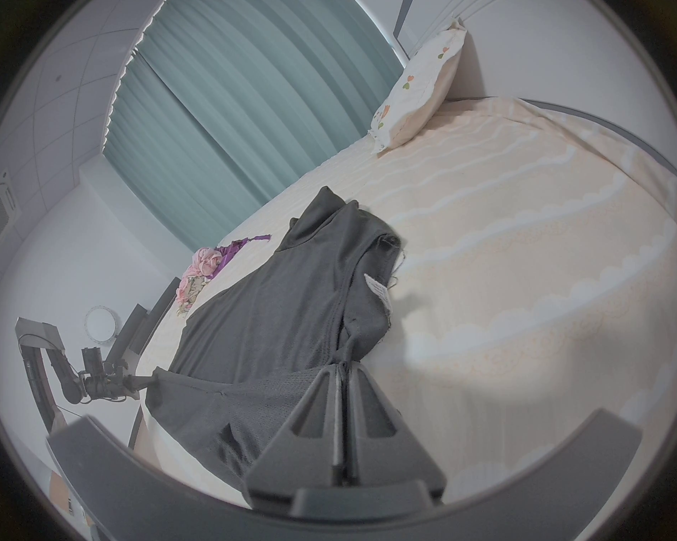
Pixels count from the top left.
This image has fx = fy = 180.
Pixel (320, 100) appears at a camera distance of 103.2 cm.
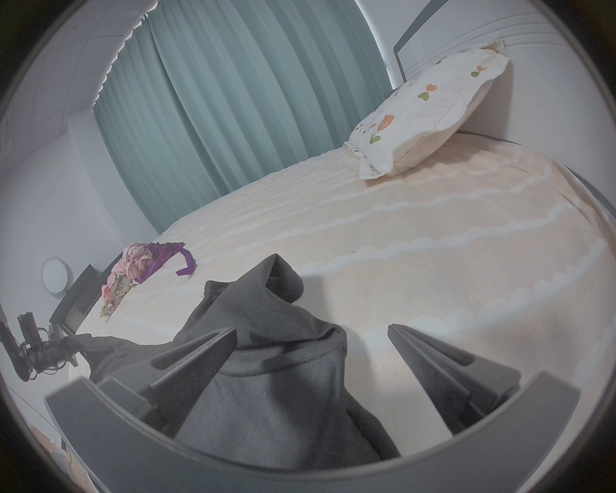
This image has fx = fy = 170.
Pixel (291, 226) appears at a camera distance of 26.1 cm.
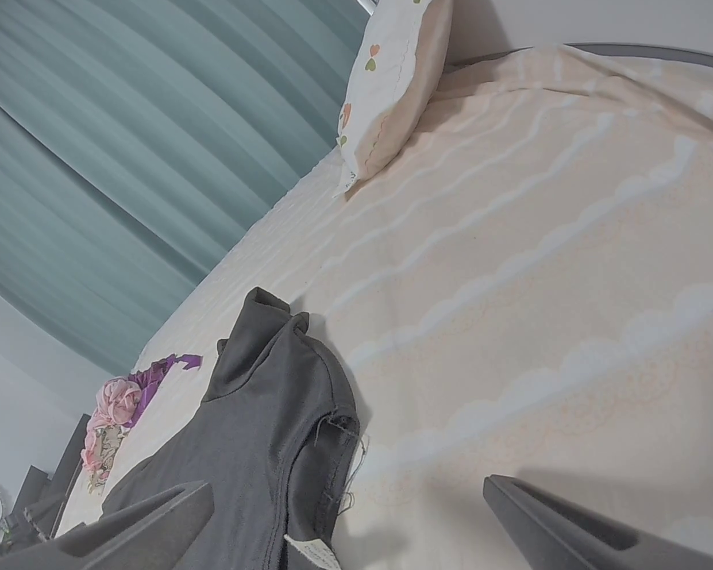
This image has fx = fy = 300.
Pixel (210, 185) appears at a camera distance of 141.3 cm.
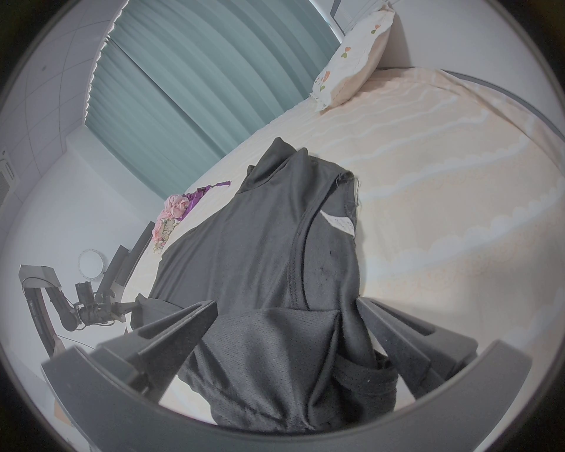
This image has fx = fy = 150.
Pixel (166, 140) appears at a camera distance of 142.3 cm.
